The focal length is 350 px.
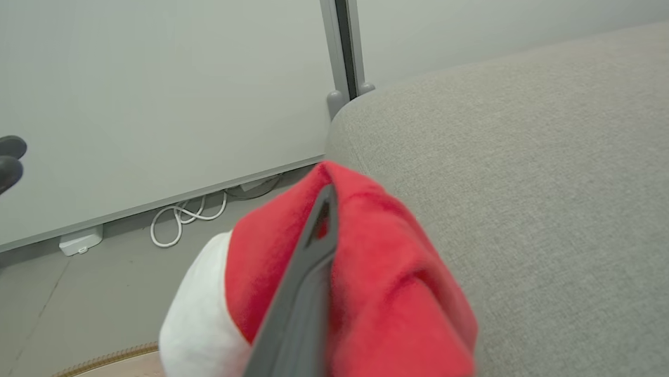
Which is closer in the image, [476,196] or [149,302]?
[476,196]

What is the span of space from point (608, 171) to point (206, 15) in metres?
0.69

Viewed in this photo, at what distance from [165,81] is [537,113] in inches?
26.99

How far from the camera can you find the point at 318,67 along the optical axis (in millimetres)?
767

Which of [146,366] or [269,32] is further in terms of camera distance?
[269,32]

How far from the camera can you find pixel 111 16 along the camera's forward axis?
62.0cm

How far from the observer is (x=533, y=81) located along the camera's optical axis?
1.326 ft

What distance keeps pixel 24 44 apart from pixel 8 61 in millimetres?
49

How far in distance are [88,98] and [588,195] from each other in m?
0.84

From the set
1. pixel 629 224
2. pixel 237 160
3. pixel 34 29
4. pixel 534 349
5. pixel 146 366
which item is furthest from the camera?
pixel 237 160

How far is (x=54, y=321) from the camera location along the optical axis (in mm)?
725

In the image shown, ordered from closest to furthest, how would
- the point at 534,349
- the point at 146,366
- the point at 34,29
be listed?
the point at 534,349 → the point at 146,366 → the point at 34,29

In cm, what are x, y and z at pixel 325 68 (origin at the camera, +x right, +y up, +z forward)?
(-2.1, 27.3, 77.1)

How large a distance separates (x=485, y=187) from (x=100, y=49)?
72.9 cm

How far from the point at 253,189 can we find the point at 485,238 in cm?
78.8

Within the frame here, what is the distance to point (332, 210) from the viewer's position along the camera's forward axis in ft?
0.26

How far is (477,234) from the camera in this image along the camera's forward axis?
0.842 ft

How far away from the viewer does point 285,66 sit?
29.46 inches

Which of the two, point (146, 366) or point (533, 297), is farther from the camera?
point (146, 366)

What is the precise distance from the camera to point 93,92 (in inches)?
27.11

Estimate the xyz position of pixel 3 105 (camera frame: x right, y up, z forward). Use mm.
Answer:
(-653, 164, 660)

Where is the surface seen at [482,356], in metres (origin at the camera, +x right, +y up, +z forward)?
(0.089, -0.101, 0.203)

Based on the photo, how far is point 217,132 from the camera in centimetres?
80.1
